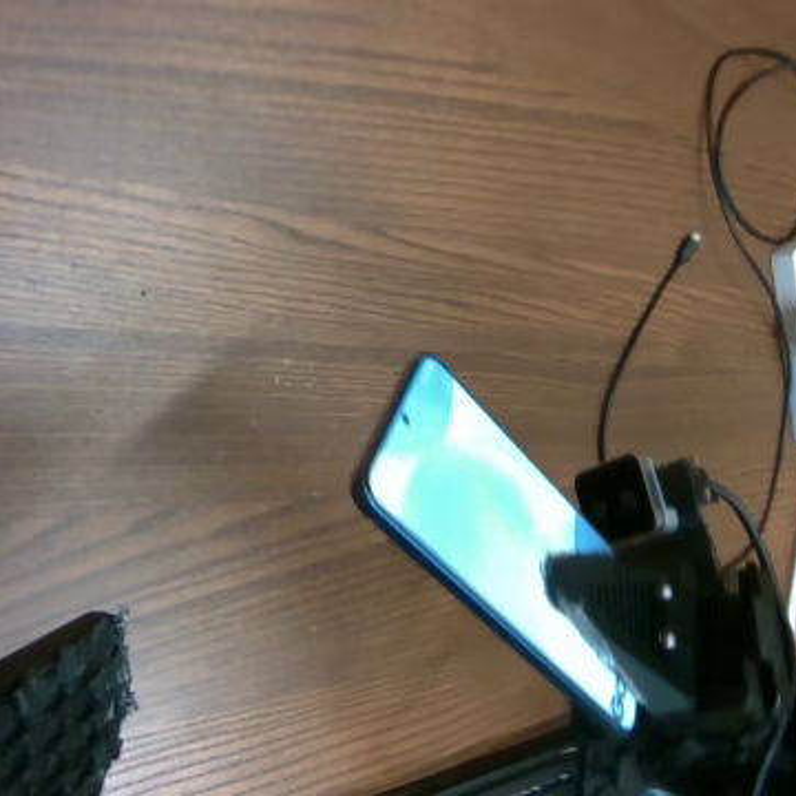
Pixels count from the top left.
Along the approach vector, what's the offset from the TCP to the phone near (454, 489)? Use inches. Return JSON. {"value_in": 5.7}
